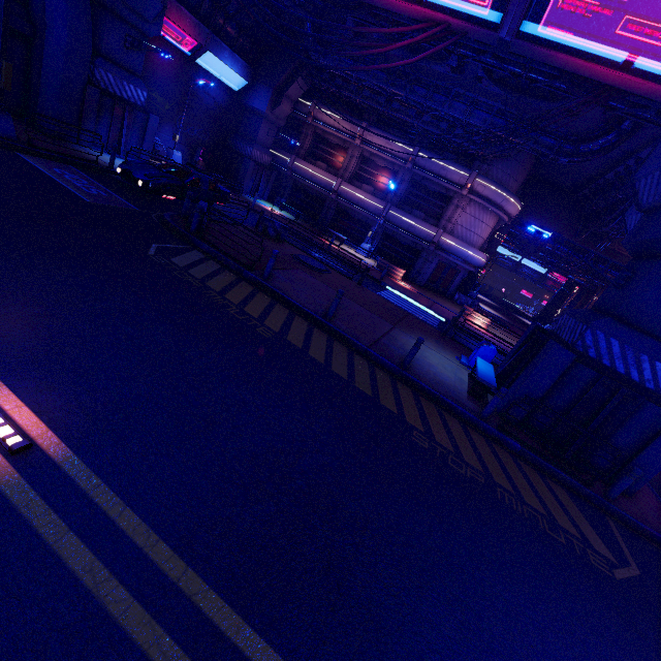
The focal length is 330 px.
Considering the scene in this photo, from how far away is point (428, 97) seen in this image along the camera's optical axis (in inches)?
740

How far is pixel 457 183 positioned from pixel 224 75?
1949cm

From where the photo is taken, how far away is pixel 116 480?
3.75m

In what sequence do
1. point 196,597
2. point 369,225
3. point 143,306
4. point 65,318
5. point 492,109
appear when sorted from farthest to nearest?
point 369,225 > point 492,109 > point 143,306 > point 65,318 > point 196,597

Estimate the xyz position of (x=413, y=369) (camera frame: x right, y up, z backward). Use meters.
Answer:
(2.63, -1.23, -10.47)

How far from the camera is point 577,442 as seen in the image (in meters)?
9.36

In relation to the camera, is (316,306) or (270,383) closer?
(270,383)

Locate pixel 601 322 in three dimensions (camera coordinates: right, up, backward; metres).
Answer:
(7.75, 0.22, -9.45)

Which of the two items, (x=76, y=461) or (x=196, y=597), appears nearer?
(x=196, y=597)

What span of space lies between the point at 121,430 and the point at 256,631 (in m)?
2.82

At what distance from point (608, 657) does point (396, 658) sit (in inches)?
143

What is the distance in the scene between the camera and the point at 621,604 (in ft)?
18.7

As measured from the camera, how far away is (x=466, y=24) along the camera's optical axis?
8055mm

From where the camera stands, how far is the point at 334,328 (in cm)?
1045

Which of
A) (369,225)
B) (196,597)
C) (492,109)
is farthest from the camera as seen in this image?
(369,225)

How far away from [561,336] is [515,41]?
27.3 feet

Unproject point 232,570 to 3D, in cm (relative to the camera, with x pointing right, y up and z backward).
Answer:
(-103, -254, -349)

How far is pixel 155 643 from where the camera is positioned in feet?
9.07

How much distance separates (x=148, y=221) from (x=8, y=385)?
937cm

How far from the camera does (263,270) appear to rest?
12422 millimetres

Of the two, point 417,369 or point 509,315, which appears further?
point 509,315

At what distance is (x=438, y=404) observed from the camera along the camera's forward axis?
9484 mm

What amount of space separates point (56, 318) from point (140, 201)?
10.1 metres
